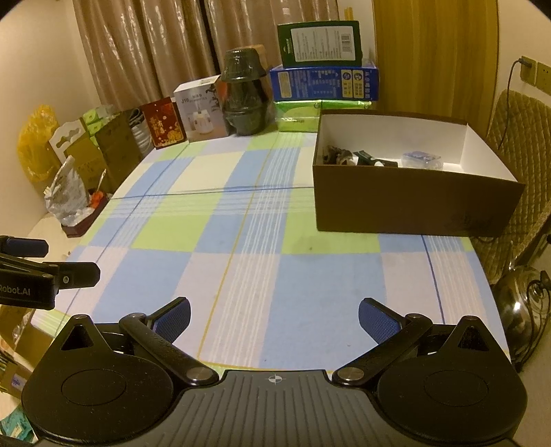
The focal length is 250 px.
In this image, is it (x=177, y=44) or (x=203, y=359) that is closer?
(x=203, y=359)

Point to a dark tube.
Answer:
(370, 159)

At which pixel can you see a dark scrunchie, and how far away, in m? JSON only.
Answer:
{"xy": [336, 155], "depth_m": 0.495}

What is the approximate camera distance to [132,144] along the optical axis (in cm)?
129.4

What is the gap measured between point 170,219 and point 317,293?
320 millimetres

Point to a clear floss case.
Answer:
(422, 160)

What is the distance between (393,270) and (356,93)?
457mm

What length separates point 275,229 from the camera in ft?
1.352

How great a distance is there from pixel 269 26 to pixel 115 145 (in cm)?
110.0

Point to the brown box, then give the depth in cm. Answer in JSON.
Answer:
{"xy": [413, 206], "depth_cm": 31.9}

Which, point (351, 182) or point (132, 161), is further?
point (132, 161)

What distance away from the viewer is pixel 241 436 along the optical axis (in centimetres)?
3.8

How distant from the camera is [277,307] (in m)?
0.312

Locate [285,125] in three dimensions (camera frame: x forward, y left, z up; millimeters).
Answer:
(655, -37, 308)

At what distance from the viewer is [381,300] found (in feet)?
0.961

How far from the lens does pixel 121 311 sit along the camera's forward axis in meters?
0.335

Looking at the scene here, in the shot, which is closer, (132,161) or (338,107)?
(338,107)

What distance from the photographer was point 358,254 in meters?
0.349

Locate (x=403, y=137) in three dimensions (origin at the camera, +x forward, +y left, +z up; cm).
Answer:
(46.2, -27.6, 21.4)

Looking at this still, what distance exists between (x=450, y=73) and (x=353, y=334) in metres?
0.884

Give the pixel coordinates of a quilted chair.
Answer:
[520,138]

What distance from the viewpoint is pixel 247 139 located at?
0.676 meters
